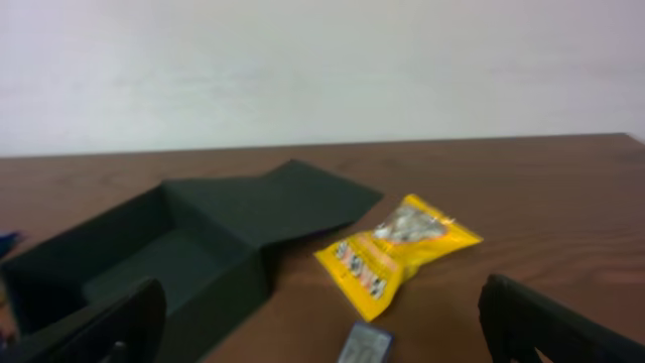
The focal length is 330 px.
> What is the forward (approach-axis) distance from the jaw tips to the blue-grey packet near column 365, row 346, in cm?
12.9 centimeters ahead.
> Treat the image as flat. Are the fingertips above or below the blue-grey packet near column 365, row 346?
In the image, the fingertips are above the blue-grey packet near column 365, row 346.
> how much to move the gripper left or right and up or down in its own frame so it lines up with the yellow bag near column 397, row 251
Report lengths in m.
Move the gripper 0.079 meters right and 0.136 meters down.
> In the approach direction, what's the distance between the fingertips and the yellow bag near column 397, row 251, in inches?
Around 8.1 inches to go.
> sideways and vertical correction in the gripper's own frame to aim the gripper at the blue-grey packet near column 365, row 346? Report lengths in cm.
Go 4.0 centimeters right and 18.2 centimeters down.
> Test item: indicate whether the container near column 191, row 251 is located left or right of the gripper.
The answer is left.
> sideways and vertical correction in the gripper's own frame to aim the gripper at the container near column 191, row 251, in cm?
The in-plane displacement from the gripper axis to the container near column 191, row 251 amounts to 16.7 centimeters left and 18.7 centimeters down.
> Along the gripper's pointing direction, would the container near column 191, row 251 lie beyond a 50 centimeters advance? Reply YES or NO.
NO
